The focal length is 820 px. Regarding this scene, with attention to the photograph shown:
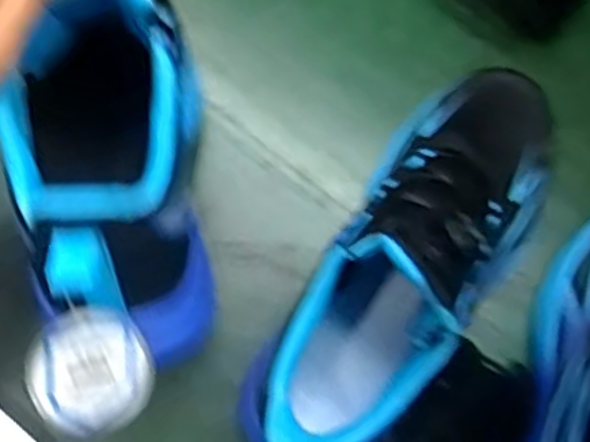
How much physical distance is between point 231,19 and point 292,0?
0.044m

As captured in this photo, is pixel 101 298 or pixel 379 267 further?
pixel 379 267

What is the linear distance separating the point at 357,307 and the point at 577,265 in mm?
133

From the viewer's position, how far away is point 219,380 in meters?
0.482

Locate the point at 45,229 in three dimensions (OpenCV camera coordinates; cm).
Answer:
(-9.1, 0.3, 29.8)

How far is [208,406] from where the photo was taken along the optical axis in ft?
1.584

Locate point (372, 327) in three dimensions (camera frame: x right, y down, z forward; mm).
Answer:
(44, 61, 469)

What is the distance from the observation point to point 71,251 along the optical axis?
29.6cm

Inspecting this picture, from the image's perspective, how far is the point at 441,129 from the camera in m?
0.465

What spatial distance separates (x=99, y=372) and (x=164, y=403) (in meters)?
0.146

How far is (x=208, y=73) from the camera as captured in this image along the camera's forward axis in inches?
21.63

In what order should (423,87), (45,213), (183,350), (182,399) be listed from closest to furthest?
1. (45,213)
2. (183,350)
3. (182,399)
4. (423,87)

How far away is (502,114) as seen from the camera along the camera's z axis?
47.9cm

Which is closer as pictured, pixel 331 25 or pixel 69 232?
pixel 69 232

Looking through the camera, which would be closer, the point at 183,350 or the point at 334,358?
the point at 183,350

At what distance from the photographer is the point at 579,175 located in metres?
0.535

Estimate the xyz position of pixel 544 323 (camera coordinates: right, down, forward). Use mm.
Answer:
(146, 60, 482)

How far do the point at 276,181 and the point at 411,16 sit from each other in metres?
0.150

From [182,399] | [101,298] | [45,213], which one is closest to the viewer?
[45,213]

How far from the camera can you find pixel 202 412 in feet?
1.586

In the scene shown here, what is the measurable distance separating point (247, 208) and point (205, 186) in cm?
3.0

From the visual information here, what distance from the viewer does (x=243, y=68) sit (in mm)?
549

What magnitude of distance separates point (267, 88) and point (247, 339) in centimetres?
17.1
